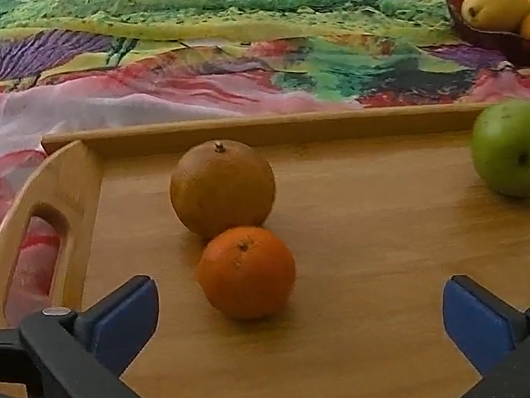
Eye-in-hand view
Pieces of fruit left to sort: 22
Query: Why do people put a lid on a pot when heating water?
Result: A lid keeps the heat in, so the water boils sooner.
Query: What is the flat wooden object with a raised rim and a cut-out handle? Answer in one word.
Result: Tray
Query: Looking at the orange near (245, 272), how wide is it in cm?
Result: 4.1 cm
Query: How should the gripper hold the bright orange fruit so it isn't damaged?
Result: Gently, around its sides
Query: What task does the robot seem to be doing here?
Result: It seems to be getting ready to pick up a piece of fruit.
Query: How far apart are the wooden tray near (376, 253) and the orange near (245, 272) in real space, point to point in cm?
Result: 7.8 cm
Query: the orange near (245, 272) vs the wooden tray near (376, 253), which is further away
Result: the wooden tray
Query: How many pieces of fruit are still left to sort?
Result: There are 22 pieces of fruit left to sort.
